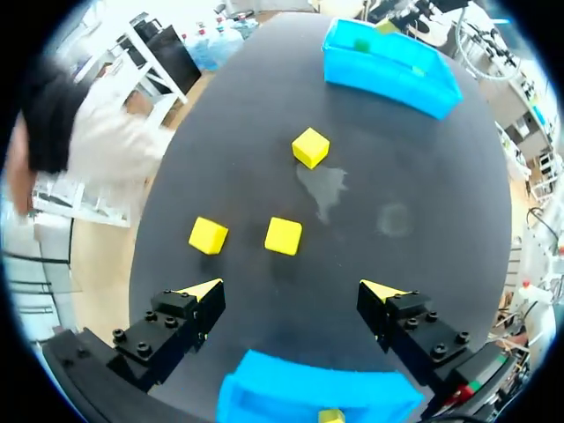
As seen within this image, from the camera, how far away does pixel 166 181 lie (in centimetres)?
23.5

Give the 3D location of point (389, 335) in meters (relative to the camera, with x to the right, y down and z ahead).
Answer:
(0.047, 0.057, 0.065)

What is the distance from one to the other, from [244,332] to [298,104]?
12.52 inches

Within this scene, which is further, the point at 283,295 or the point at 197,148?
the point at 197,148

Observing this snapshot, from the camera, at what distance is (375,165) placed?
213 millimetres

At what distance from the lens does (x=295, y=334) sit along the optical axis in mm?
186

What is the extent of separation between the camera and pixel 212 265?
0.208 meters

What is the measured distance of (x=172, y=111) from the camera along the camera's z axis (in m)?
1.131

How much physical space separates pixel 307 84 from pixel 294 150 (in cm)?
14.4

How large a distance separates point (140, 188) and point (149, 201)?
3.917ft

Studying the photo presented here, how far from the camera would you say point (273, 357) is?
18.1cm

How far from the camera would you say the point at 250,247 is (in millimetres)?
208

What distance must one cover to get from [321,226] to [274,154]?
0.350 feet

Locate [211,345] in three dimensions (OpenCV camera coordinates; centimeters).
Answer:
(-10.6, 17.6, 18.9)

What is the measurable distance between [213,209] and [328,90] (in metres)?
0.246

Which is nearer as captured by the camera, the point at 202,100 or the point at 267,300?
the point at 267,300

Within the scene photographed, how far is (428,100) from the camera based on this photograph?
0.187 m

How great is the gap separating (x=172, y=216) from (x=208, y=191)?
68 mm

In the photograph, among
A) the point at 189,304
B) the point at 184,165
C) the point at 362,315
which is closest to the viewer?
the point at 189,304

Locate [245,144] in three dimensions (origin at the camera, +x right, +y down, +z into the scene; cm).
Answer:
(-6.1, -9.6, 23.2)

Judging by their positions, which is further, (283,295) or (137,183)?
(137,183)

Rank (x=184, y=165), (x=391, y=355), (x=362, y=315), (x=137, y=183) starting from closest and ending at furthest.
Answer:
(x=362, y=315), (x=391, y=355), (x=184, y=165), (x=137, y=183)

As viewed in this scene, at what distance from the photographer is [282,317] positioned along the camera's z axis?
191 millimetres
